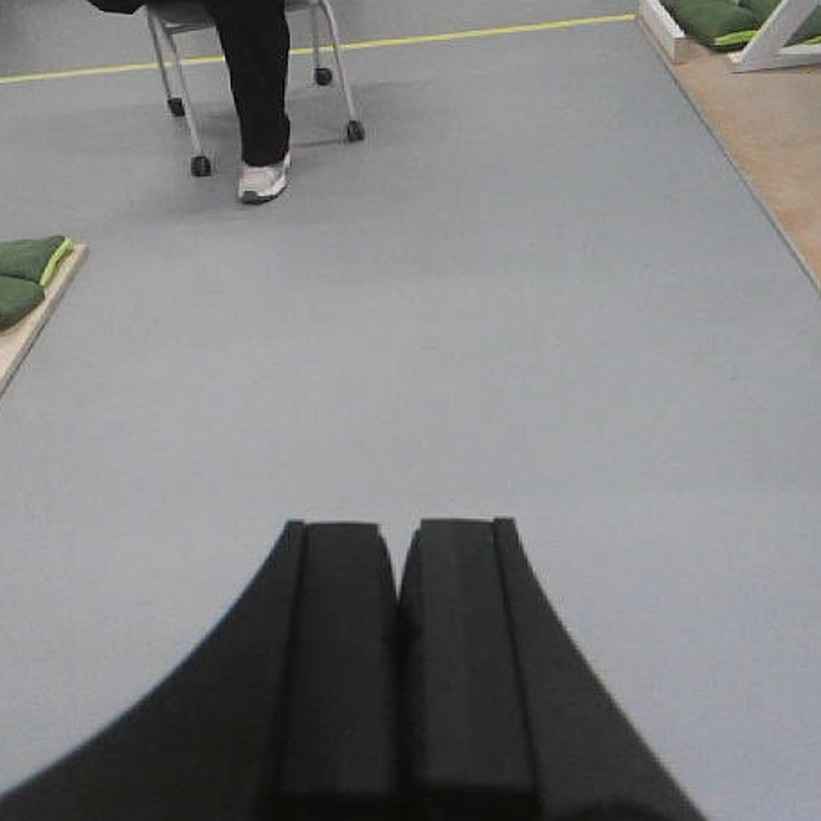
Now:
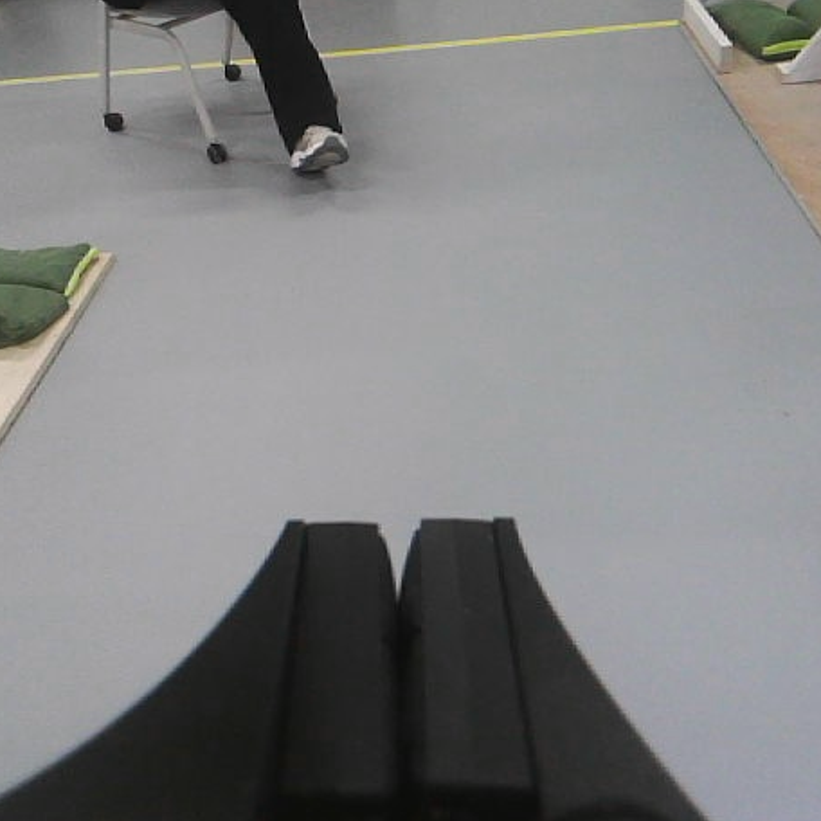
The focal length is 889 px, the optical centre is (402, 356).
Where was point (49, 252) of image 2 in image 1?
[24, 244]
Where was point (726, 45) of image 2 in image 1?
[680, 37]
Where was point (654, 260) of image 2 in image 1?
[611, 240]
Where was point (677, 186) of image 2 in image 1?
[633, 170]
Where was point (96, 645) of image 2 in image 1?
[81, 608]
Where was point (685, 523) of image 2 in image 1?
[639, 478]
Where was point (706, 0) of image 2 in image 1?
out of view
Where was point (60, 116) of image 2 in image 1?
[30, 114]
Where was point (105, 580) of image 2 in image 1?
[88, 549]
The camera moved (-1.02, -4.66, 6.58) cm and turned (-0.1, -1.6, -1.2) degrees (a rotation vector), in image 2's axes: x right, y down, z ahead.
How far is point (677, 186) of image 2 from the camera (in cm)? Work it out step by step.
Match in image 1: (633, 170)
Lens distortion: small
With the camera's turn undone = (633, 170) rotated by (0.1, 1.6, 1.2) degrees = (664, 172)
Disparity in y = 172 − 186 = -14 px
Pixels from centre = 172 − 356 = -184 px
Depth = (focal length × move down − pixels from centre × move ahead) ÷ disparity = (889 × (-4.66) − (-184) × 6.58) ÷ (-14) = (-4142.74 − (-1210.72)) ÷ (-14) = -2932.02 ÷ (-14) = 209.4 cm
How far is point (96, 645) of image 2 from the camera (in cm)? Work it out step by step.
Match in image 1: (81, 608)
Lens distortion: small
With the camera's turn undone = (81, 608) rotated by (0.1, 1.6, 1.2) degrees = (104, 597)
Disparity in y = 597 − 645 = -48 px
Pixels from centre = 597 − 356 = 241 px
Depth = (focal length × move down − pixels from centre × move ahead) ÷ disparity = (889 × (-4.66) − 241 × 6.58) ÷ (-48) = (-4142.74 − 1585.78) ÷ (-48) = -5728.52 ÷ (-48) = 119.3 cm
